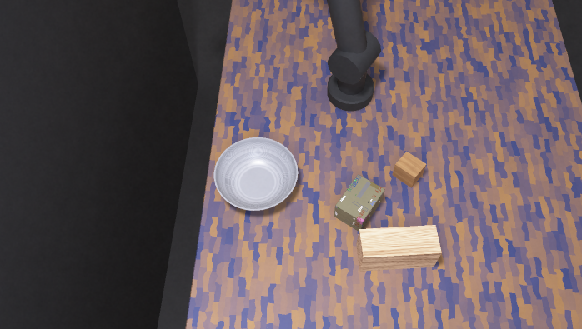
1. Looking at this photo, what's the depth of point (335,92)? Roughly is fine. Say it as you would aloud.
one hundred twenty-five centimetres
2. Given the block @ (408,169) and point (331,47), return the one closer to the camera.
the block @ (408,169)
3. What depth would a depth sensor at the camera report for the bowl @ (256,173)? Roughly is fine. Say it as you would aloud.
one hundred eighteen centimetres
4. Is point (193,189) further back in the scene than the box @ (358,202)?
yes
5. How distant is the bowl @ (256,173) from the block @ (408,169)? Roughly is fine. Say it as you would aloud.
thirty-two centimetres
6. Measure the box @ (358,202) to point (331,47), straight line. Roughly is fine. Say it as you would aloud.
forty-six centimetres
